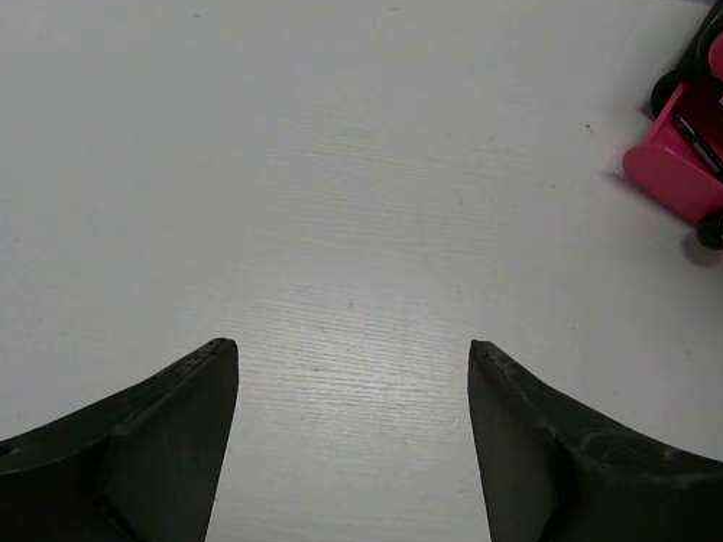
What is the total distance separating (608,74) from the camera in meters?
0.503

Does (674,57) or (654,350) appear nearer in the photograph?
(654,350)

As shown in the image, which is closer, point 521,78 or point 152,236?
point 152,236

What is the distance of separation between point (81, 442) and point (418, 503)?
31.4 cm

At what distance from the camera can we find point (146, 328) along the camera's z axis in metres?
0.375

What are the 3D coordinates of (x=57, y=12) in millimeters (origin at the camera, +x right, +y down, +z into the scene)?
(-240, -204, 454)

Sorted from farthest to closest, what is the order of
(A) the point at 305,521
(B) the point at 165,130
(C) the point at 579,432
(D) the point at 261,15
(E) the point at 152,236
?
(D) the point at 261,15
(B) the point at 165,130
(E) the point at 152,236
(A) the point at 305,521
(C) the point at 579,432

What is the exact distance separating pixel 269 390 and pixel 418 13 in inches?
13.67

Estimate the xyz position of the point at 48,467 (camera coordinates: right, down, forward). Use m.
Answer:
(-0.037, 0.023, 0.066)

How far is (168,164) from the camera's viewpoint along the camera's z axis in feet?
1.375

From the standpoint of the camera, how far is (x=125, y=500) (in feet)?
0.273

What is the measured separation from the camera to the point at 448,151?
1.488 feet

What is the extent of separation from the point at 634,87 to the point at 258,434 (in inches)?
17.01

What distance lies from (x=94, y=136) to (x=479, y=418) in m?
0.388

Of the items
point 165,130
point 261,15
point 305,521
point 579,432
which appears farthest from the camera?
point 261,15

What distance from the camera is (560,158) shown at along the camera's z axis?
1.526 feet

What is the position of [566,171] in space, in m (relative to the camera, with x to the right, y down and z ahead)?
(0.167, -0.081, 0.462)

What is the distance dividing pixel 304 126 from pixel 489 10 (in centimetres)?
21.0

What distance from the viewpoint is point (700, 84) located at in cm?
44.8

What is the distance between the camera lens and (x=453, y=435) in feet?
1.232

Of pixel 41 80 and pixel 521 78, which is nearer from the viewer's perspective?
pixel 41 80

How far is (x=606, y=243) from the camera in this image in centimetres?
44.3

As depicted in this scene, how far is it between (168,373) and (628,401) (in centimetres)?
37.4
